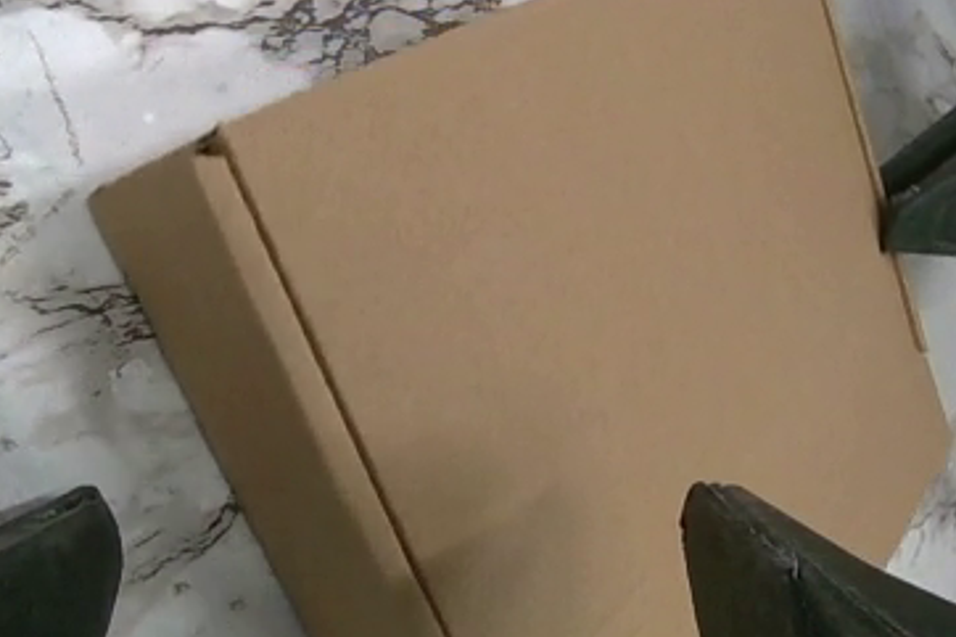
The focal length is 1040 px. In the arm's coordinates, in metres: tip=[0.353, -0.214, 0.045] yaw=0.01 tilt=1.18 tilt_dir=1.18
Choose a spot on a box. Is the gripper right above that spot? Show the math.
Box: at (547, 273)
Spot straight below the gripper: (397, 510)
Gap right in the picture ≈ 0.032 m
Gap up in the picture ≈ 0.040 m
Picture right, in the arm's axes = (cos(yaw), sin(yaw)) = (cos(0.01), sin(0.01)) = (1.000, 0.010)
Picture up, in the arm's axes = (-sin(yaw), cos(yaw)) = (-0.010, 1.000)
Move = gap right × picture right + gap up × picture up = 0.032 × (1.000, 0.010) + 0.040 × (-0.010, 1.000) = (0.032, 0.040) m
Target = tip + move = (0.353, -0.214) + (0.032, 0.040) = (0.385, -0.174) m
Distance to move = √(0.032² + 0.040²) = 0.051 m
Lined up (within 0.02 m)? 0.051 ≥ 0.02, so no
